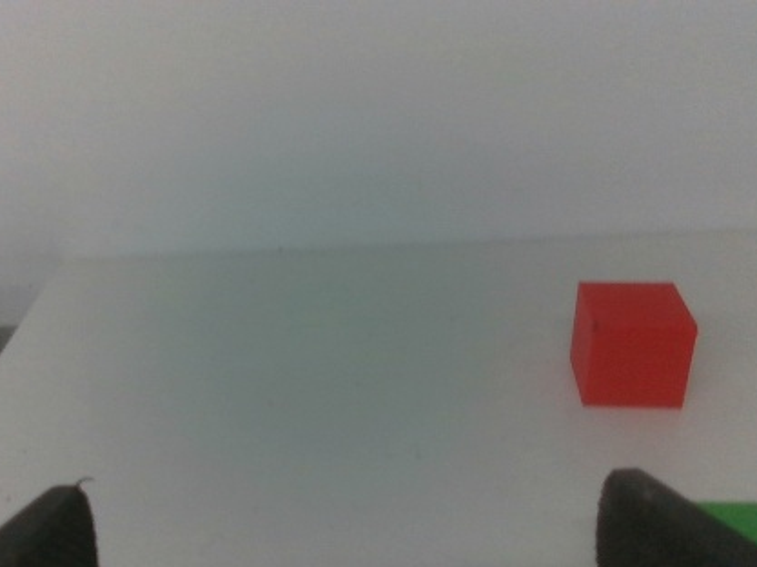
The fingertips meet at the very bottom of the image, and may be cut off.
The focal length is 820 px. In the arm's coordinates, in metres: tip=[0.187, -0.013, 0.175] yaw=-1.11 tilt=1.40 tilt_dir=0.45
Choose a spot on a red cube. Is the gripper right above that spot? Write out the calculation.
Red cube: at (636, 329)
Spot straight below the gripper: below the picture
Error right in the picture ≈ 0.163 m
Error up in the picture ≈ 0.279 m
Picture right, in the arm's axes = (cos(yaw), sin(yaw)) = (cos(-1.11), sin(-1.11)) = (0.445, -0.896)
Picture up, in the arm's axes = (-sin(yaw), cos(yaw)) = (0.896, 0.445)
Move = error right × picture right + error up × picture up = 0.163 × (0.445, -0.896) + 0.279 × (0.896, 0.445) = (0.323, -0.022) m
Target = tip + move = (0.187, -0.013) + (0.323, -0.022) = (0.510, -0.035) m
Length of the move = √(0.323² + (-0.022)²) = 0.324 m
Lined up (within 0.02 m)? 0.324 ≥ 0.02, so no
